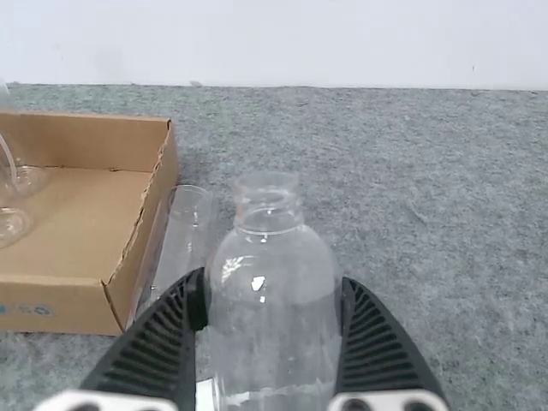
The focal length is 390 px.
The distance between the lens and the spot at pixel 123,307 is 21.4 cm.
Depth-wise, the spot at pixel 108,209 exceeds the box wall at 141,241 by 6.7 cm.
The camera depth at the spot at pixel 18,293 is 19.1 cm.
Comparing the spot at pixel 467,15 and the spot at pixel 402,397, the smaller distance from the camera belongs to the spot at pixel 402,397.
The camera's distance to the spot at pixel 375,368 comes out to 8.7 cm.
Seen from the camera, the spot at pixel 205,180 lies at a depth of 33.7 cm.
